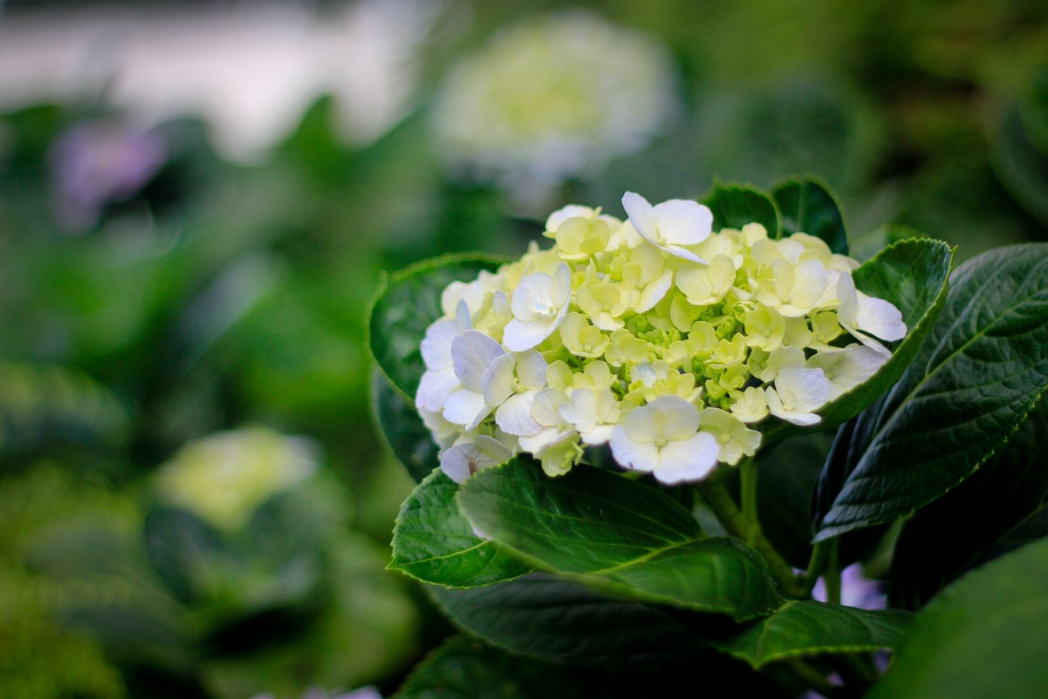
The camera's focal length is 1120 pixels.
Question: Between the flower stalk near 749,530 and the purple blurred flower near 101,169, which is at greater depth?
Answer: purple blurred flower

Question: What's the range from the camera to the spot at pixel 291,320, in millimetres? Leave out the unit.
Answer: 686

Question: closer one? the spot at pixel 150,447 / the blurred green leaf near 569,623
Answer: blurred green leaf near 569,623

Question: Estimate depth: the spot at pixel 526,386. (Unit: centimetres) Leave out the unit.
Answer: 25.6

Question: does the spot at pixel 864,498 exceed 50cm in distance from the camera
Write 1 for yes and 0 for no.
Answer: 0

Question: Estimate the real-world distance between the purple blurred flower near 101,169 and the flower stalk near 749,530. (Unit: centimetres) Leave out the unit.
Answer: 79.2

